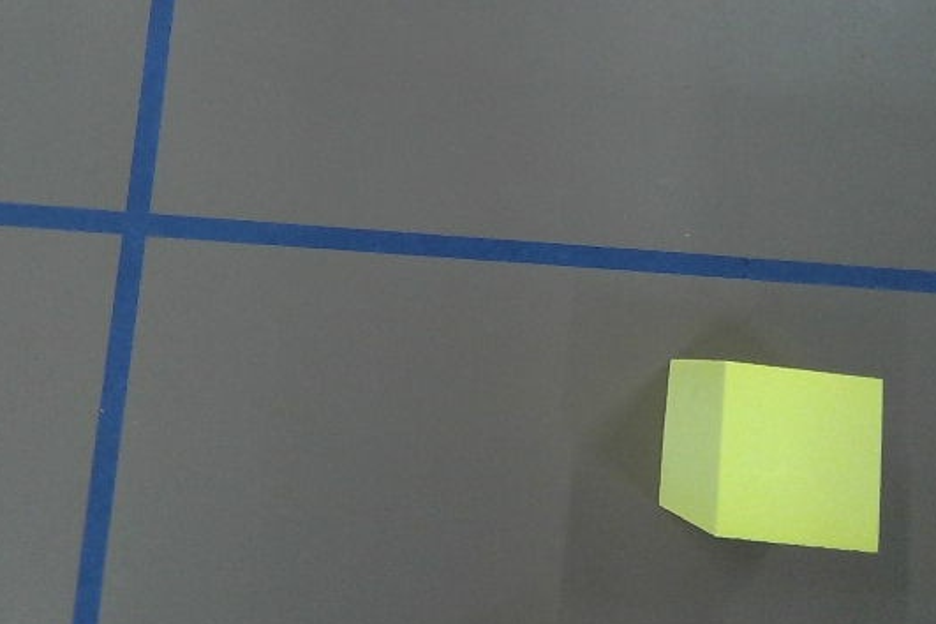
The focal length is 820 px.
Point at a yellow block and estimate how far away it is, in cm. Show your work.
Location: (771, 448)
Endpoints: (664, 443), (880, 464)
Size in the image = sqrt((880 - 664)^2 + (464 - 443)^2) = 217 px
Real size ≈ 8.1 cm
Distance from the camera = focal length * real size / size in the image = 820 * 8.1 / 217 = 30.6 cm
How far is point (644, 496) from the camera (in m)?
0.351
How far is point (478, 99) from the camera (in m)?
0.367
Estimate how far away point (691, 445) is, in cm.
32.4
